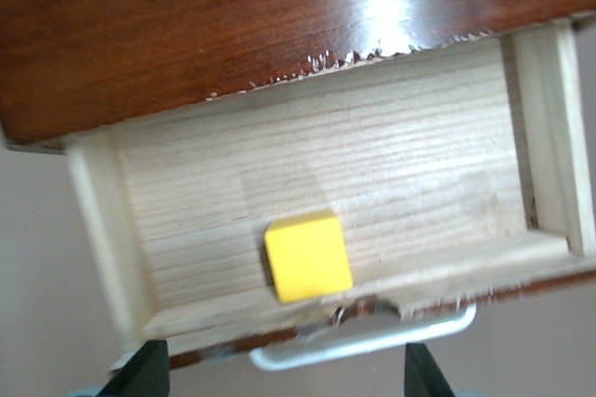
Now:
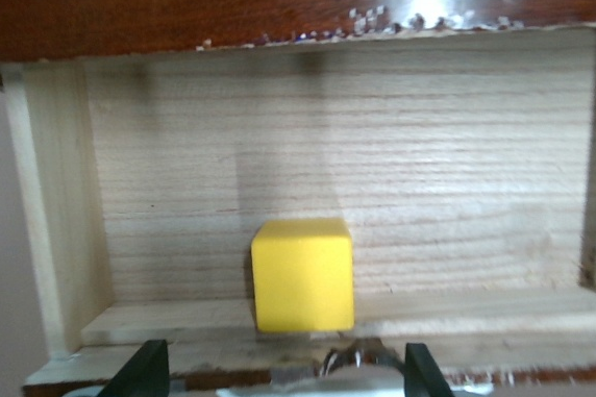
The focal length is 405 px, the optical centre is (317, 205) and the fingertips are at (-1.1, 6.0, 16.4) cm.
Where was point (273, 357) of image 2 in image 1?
[296, 318]
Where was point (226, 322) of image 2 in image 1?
[254, 303]
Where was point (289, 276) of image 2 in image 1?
[298, 255]
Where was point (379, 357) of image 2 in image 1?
[376, 307]
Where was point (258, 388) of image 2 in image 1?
[288, 342]
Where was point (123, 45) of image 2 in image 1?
[156, 106]
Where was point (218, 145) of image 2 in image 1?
[224, 168]
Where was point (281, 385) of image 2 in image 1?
[305, 336]
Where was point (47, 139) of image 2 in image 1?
[98, 183]
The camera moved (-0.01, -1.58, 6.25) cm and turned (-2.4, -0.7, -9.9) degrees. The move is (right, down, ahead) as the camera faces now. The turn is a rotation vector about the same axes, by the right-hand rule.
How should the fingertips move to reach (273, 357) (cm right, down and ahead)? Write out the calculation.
Same point in image 1: (296, 318)
Lens distortion: small
With the camera's turn undone = (296, 318) rotated by (2.4, 0.7, 9.9) degrees = (284, 295)
Disparity in y = 295 - 357 = -62 px
Pixels from centre = 295 - 205 = 90 px
Depth = (focal length · move down - pixels from centre · move ahead) / disparity = (405 · (-1.58) - 90 · 6.25) / (-62) = (-639.9 - 562.5) / (-62) = -1202.4 / (-62) = 19.4 cm
Right of the camera = (x - centre x) · depth / focal length = (273 - 317) · 19.4 / 405 = -2.1 cm
Down from the camera = (y - centre y) · depth / focal length = (357 - 205) · 19.4 / 405 = 7.3 cm
Offset = (right, down, depth) - fingertips = (-2.1, 7.3, 19.4) - (-1.1, 6.0, 16.4) = (-1.0, 1.3, 3.0) cm
Is that point where the fingertips would close? no
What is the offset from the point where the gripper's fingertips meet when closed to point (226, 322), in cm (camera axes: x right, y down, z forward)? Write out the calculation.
Same point in image 1: (254, 303)
Lens distortion: small
With the camera's turn undone = (254, 303) rotated by (2.4, 0.7, 9.9) degrees = (245, 273)
Disparity in y = 273 - 322 = -49 px
Pixels from centre = 273 - 205 = 68 px
Depth = (focal length · move down - pixels from centre · move ahead) / disparity = (405 · (-1.58) - 68 · 6.25) / (-49) = (-639.9 - 425) / (-49) = -1064.9 / (-49) = 21.7 cm
Right of the camera = (x - centre x) · depth / focal length = (226 - 317) · 21.7 / 405 = -4.9 cm
Down from the camera = (y - centre y) · depth / focal length = (322 - 205) · 21.7 / 405 = 6.3 cm
Offset = (right, down, depth) - fingertips = (-4.9, 6.3, 21.7) - (-1.1, 6.0, 16.4) = (-3.8, 0.3, 5.3) cm
Is that point where the fingertips would close? no
